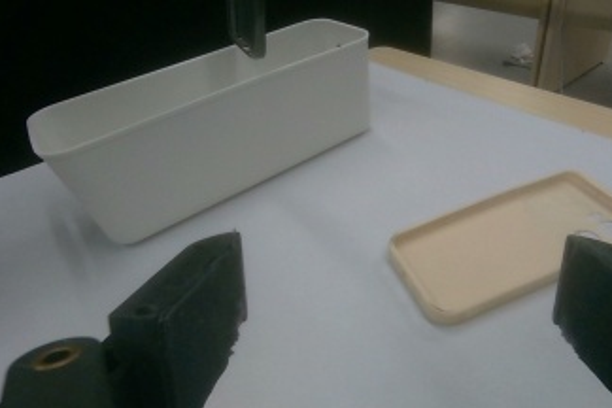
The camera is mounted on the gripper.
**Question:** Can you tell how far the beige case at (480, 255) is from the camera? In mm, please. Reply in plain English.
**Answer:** Measured from the camera, the beige case at (480, 255) is 284 millimeters away.

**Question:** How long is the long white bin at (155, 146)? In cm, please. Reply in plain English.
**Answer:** Measured end to end, the long white bin at (155, 146) is approximately 25.9 centimeters.

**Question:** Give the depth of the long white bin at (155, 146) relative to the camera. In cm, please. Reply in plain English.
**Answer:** The camera sees the long white bin at (155, 146) at a depth of 29.9 centimeters.

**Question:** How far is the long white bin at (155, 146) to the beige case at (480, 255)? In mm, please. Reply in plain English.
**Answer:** The direct distance between the long white bin at (155, 146) and the beige case at (480, 255) works out to 246 millimeters.

